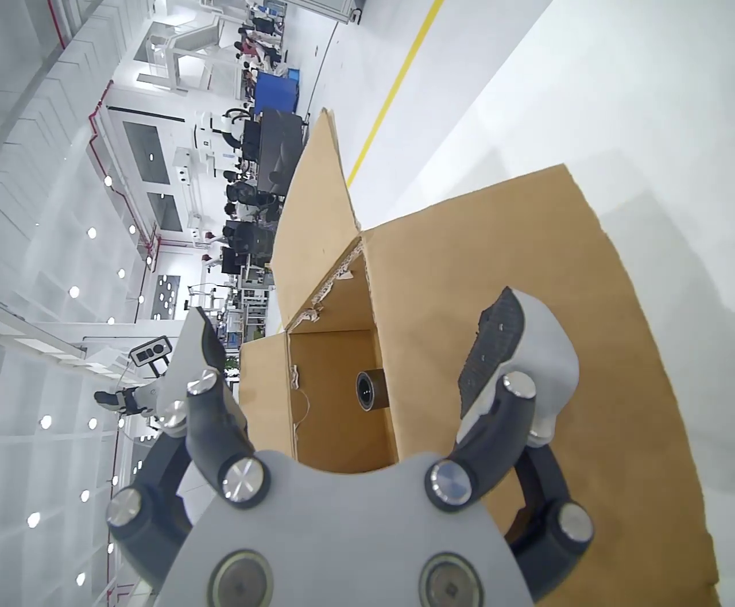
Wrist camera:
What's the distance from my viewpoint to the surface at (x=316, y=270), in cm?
27.2 centimetres.
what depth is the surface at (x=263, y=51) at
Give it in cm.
422.3 centimetres.
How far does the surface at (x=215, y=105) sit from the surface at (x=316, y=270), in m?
6.875 metres.
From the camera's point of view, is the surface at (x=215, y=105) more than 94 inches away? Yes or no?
Yes.
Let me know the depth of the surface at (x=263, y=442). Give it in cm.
43.8 centimetres.
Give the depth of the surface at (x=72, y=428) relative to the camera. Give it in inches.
176.1 inches.
